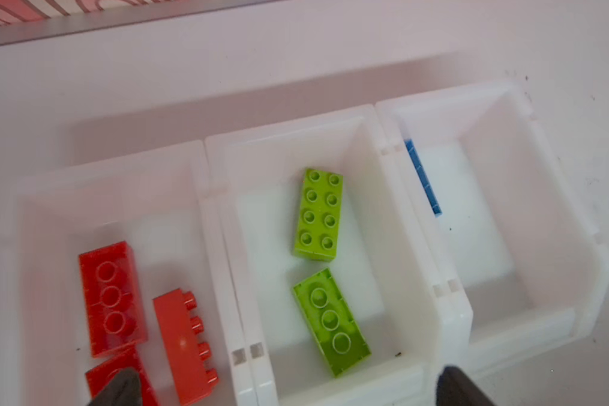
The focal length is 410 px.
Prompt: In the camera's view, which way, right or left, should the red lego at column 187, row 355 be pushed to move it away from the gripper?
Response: left

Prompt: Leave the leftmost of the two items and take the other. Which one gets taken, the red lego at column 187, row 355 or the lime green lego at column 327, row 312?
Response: the lime green lego

